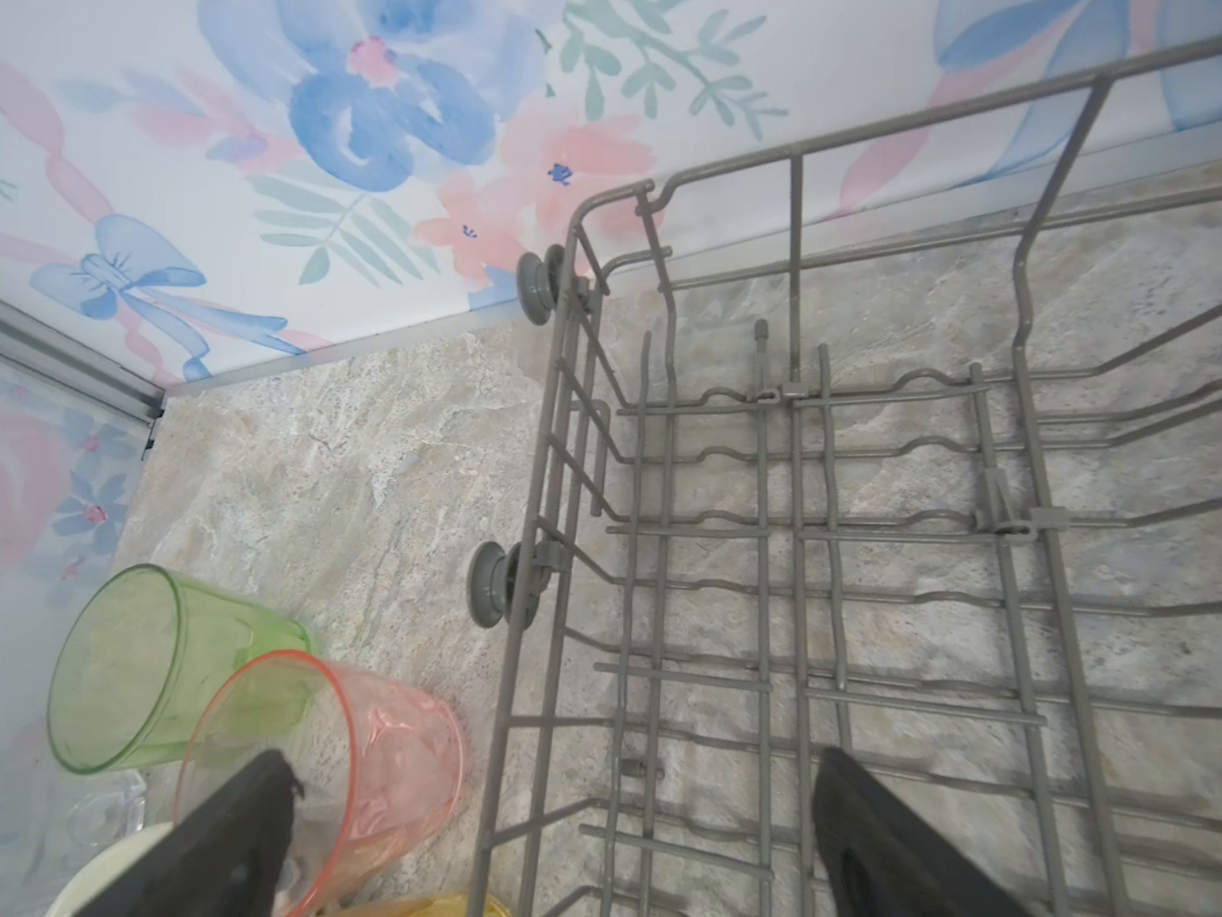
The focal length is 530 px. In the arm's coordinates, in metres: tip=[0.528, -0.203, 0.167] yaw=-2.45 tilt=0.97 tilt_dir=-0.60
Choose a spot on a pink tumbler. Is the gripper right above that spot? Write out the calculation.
Pink tumbler: pixel (366, 735)
Spot straight below the gripper: (683, 762)
Error right in the image ≈ -0.093 m
Error up in the image ≈ 0.010 m
Image right, in the arm's axes = (cos(yaw), sin(yaw)) = (cos(-2.45), sin(-2.45)) = (-0.770, -0.638)
Image up, in the arm's axes = (-sin(yaw), cos(yaw)) = (0.638, -0.770)
Move = error right · image right + error up · image up = -0.093 · (-0.770, -0.638) + 0.010 · (0.638, -0.770) = (0.078, 0.052) m
Goal = tip + move = (0.528, -0.203) + (0.078, 0.052) = (0.606, -0.151) m
Distance to move = √(0.078² + 0.052²) = 0.094 m
Lined up (within 0.02 m)? 0.094 ≥ 0.02, so no
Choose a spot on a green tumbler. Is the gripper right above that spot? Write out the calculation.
Green tumbler: pixel (159, 640)
Spot straight below the gripper: (683, 762)
Error right in the image ≈ -0.207 m
Error up in the image ≈ 0.047 m
Image right, in the arm's axes = (cos(yaw), sin(yaw)) = (cos(-2.45), sin(-2.45)) = (-0.770, -0.638)
Image up, in the arm's axes = (-sin(yaw), cos(yaw)) = (0.638, -0.770)
Move = error right · image right + error up · image up = -0.207 · (-0.770, -0.638) + 0.047 · (0.638, -0.770) = (0.189, 0.096) m
Goal = tip + move = (0.528, -0.203) + (0.189, 0.096) = (0.717, -0.107) m
Distance to move = √(0.189² + 0.096²) = 0.212 m
Lined up (within 0.02 m)? 0.212 ≥ 0.02, so no
